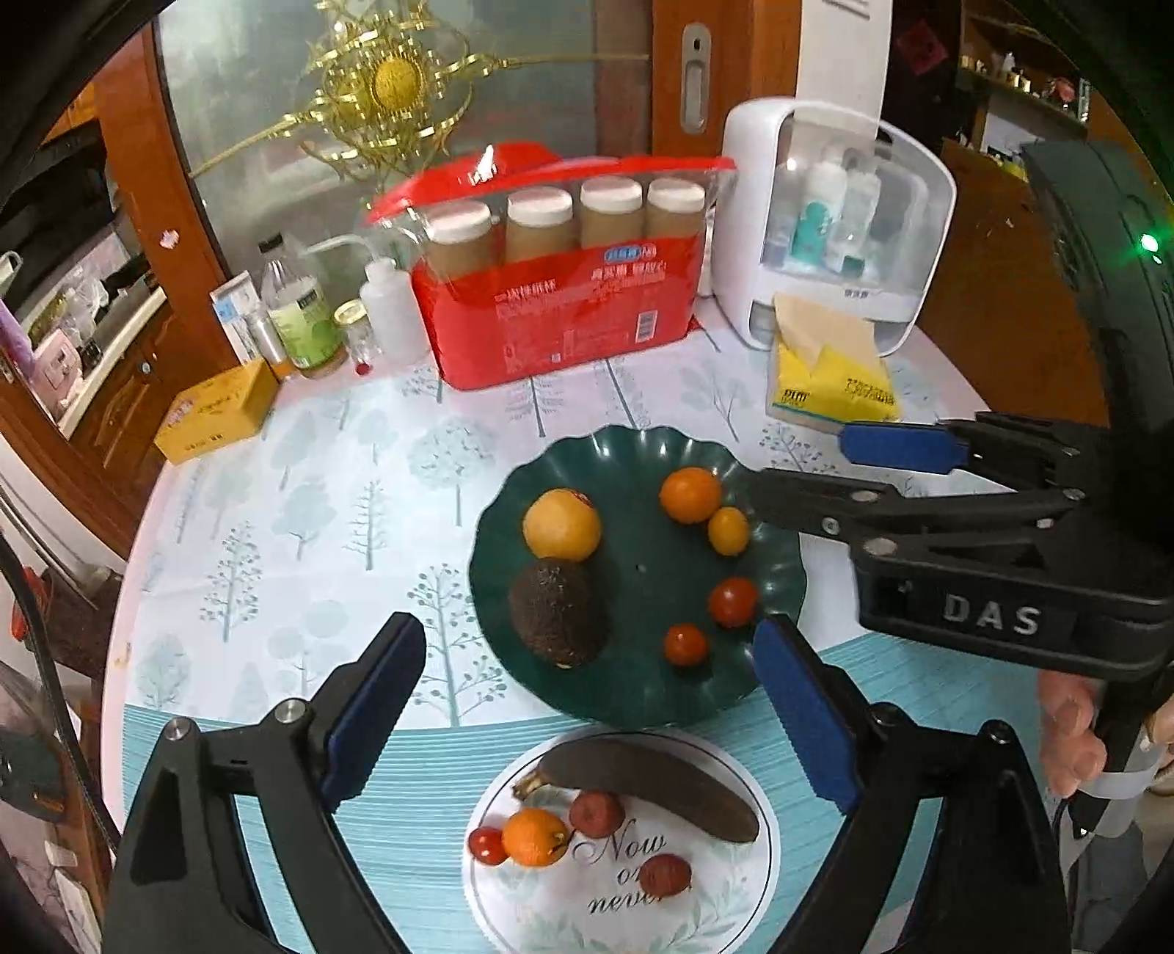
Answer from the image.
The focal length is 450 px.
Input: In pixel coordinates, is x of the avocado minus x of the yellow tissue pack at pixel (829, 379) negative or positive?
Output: negative
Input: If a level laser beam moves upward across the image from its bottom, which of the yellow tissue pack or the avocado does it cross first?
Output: the avocado
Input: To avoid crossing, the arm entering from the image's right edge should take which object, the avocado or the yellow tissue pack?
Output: the yellow tissue pack
